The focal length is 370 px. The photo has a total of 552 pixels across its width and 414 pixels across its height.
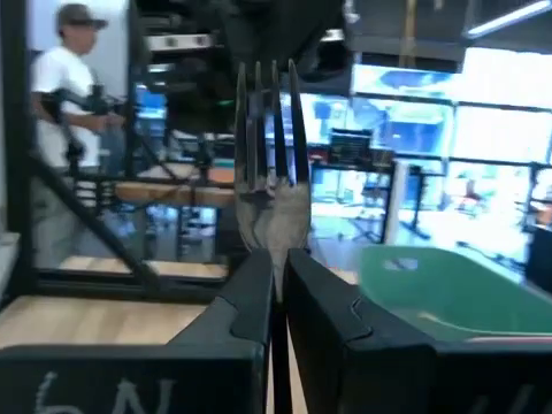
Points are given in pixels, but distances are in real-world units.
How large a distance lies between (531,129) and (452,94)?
93.5cm

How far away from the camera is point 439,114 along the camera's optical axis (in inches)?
168.62

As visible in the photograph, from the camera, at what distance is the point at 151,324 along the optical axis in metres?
0.607

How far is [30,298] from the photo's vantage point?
2.056 feet

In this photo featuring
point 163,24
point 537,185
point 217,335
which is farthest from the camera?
point 537,185

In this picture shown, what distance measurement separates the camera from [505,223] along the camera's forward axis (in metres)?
4.313

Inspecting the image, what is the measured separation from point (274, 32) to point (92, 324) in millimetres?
551

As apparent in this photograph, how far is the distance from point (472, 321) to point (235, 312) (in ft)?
2.058

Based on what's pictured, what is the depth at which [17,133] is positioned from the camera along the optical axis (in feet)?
1.830

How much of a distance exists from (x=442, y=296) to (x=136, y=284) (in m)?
0.538

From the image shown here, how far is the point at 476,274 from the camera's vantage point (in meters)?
0.600

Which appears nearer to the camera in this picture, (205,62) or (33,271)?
(205,62)

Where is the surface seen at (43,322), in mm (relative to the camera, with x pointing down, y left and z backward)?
(188, 378, -577)

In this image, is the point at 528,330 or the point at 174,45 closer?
the point at 174,45

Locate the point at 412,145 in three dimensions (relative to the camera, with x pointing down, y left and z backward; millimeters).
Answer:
(-688, -1512, -4276)

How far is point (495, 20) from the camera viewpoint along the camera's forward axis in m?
4.263

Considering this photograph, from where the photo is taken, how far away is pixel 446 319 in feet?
2.099

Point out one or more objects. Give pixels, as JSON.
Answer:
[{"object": "fork", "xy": [269, 127]}]
